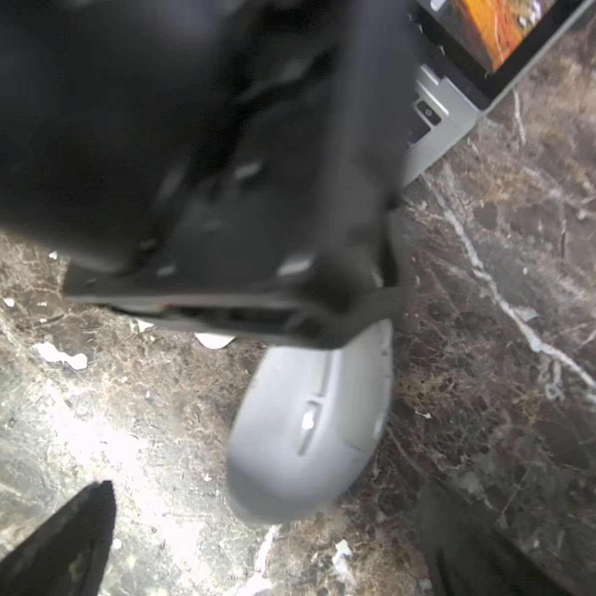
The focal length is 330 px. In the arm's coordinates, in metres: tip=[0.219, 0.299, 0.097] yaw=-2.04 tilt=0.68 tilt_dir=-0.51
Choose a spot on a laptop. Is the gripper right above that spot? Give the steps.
Laptop: pixel (481, 40)
Spot straight below the gripper: (258, 444)
Error right in the picture ≈ 0.123 m
Error up in the picture ≈ 0.206 m
Picture right, in the arm's axes = (cos(yaw), sin(yaw)) = (cos(-2.04), sin(-2.04)) = (-0.452, -0.892)
Picture up, in the arm's axes = (-sin(yaw), cos(yaw)) = (0.892, -0.452)
Move = error right × picture right + error up × picture up = 0.123 × (-0.452, -0.892) + 0.206 × (0.892, -0.452) = (0.128, -0.203) m
Target = tip + move = (0.219, 0.299) + (0.128, -0.203) = (0.347, 0.096) m
Length of the move = √(0.128² + (-0.203)²) = 0.240 m
Lined up (within 0.02 m)? 0.240 ≥ 0.02, so no
